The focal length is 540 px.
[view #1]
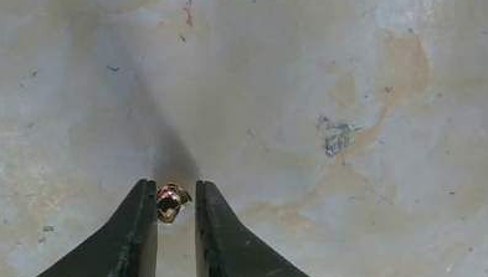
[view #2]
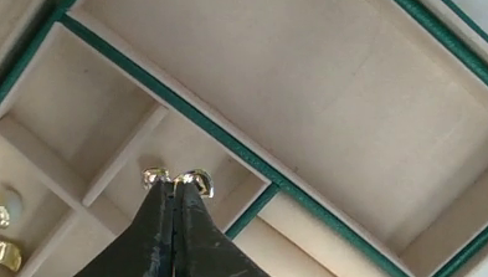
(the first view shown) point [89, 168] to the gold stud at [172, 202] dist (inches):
1
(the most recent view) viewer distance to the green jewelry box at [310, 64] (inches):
7
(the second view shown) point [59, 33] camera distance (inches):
7
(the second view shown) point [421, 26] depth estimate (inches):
7
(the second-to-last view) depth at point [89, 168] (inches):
6
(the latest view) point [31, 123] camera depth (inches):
7
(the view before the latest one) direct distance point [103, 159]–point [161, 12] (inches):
2
